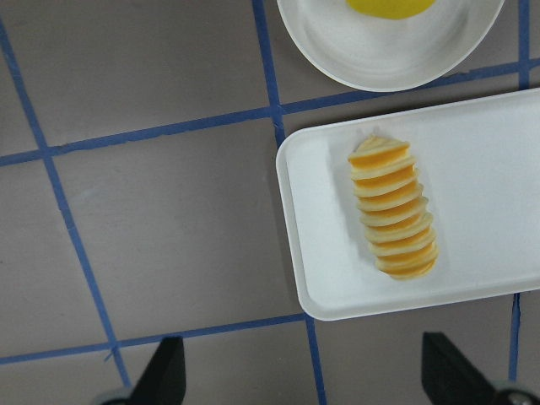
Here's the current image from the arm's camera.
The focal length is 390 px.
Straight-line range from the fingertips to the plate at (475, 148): 0.328m.
